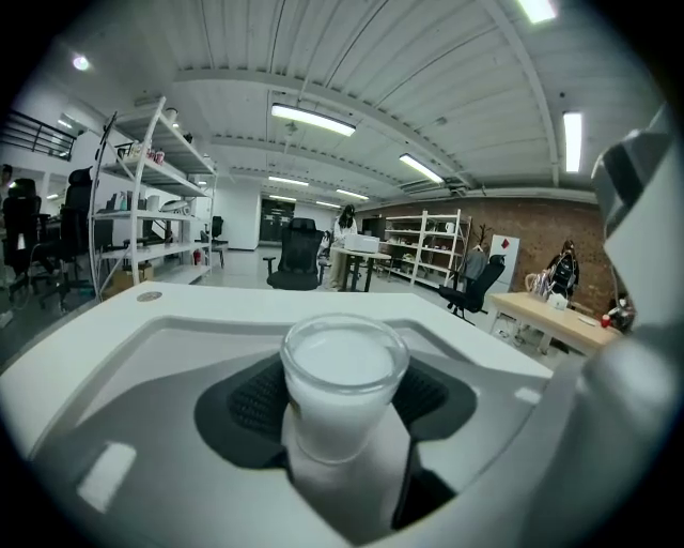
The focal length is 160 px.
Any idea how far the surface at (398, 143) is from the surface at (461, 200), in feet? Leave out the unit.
6.5
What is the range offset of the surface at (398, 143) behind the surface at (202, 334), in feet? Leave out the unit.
6.5
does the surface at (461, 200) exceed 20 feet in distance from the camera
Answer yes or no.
no
